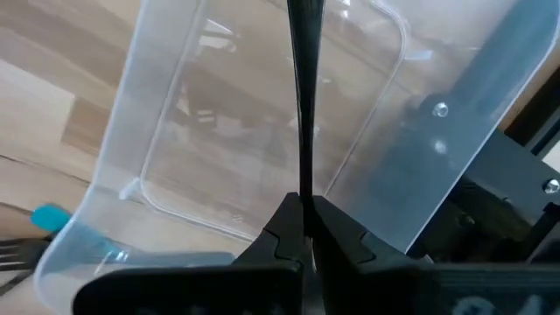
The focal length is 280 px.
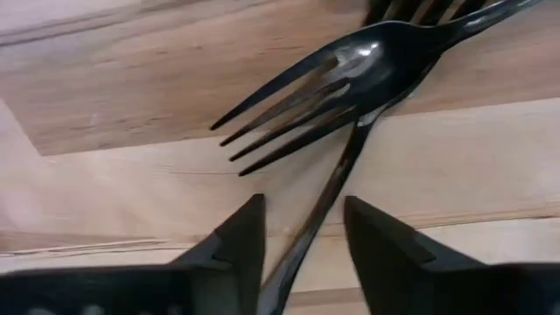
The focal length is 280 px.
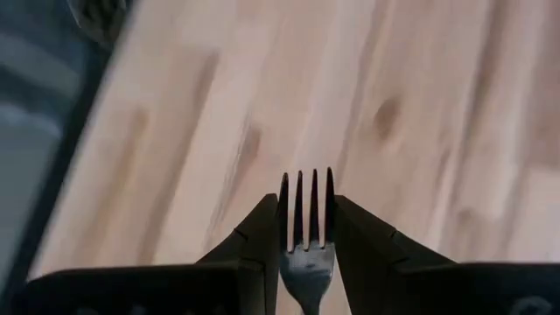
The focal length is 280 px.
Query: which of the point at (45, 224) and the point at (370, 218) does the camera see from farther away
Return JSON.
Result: {"estimate": "point at (45, 224)"}
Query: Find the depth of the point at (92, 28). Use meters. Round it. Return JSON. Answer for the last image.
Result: {"estimate_m": 0.26}
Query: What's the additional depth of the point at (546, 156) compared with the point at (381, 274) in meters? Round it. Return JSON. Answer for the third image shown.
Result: {"estimate_m": 0.17}
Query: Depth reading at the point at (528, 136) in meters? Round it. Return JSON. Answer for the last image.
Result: {"estimate_m": 0.24}
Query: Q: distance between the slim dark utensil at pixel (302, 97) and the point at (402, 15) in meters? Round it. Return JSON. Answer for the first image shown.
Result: {"estimate_m": 0.12}
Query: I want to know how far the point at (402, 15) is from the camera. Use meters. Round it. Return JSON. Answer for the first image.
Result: {"estimate_m": 0.16}
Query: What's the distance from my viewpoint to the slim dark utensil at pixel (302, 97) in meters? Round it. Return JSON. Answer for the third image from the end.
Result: {"estimate_m": 0.09}
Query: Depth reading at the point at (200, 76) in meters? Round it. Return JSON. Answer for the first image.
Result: {"estimate_m": 0.17}
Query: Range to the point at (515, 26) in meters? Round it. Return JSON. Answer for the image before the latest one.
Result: {"estimate_m": 0.07}
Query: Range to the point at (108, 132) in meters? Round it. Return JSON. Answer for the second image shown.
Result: {"estimate_m": 0.09}
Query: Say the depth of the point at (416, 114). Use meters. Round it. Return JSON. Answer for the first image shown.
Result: {"estimate_m": 0.18}
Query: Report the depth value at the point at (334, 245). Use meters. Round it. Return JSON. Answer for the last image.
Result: {"estimate_m": 0.10}
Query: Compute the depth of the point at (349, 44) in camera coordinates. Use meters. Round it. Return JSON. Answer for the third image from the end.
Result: {"estimate_m": 0.17}
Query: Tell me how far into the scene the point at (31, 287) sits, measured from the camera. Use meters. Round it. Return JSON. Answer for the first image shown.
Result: {"estimate_m": 0.21}
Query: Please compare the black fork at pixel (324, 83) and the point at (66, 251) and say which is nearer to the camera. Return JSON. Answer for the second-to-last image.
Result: {"estimate": "black fork at pixel (324, 83)"}
